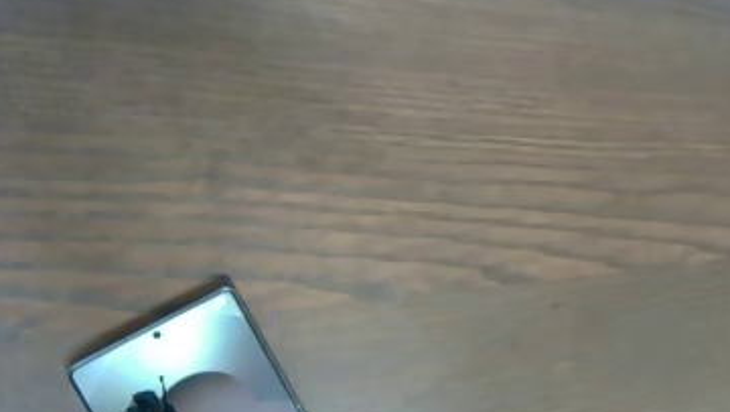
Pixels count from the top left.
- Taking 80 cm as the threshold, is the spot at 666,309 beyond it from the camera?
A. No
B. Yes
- A.
